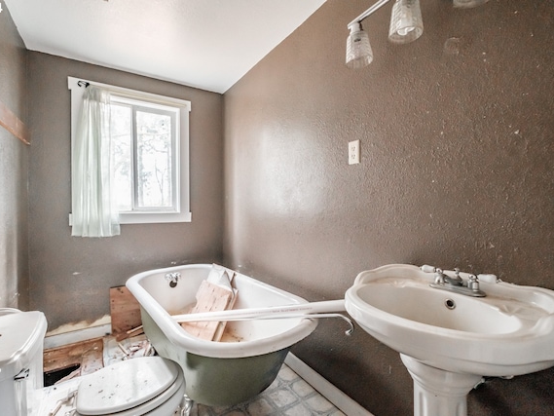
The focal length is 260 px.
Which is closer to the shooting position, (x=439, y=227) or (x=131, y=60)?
(x=439, y=227)

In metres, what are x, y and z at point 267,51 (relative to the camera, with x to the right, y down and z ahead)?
(-0.08, -1.24, 2.06)

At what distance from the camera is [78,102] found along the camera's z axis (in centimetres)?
211

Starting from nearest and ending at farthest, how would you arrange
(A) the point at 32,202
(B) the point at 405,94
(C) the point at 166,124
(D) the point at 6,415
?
(D) the point at 6,415, (B) the point at 405,94, (A) the point at 32,202, (C) the point at 166,124

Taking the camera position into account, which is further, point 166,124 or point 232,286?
point 166,124

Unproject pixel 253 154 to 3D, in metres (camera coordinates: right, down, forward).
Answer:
(-0.21, -0.48, 2.30)

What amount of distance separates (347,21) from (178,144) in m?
1.85

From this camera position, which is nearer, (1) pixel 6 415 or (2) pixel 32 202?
(1) pixel 6 415

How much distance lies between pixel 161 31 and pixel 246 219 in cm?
158

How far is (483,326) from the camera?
815mm

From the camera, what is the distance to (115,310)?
2258 mm

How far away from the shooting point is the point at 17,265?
5.60 feet

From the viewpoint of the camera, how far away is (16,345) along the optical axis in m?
0.83

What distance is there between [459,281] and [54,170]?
2744 millimetres

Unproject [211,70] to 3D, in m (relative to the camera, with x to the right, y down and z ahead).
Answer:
(-0.60, -1.25, 2.35)

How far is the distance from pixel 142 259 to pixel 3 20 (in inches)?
73.7

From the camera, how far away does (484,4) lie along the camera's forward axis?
941mm

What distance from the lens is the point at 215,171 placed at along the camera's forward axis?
2797mm

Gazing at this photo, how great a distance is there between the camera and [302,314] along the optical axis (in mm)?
1232

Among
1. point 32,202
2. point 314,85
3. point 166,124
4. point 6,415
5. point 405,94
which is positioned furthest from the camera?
point 166,124

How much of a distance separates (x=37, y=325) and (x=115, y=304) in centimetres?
146

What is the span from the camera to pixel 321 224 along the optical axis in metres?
1.62

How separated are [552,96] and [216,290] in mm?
2083
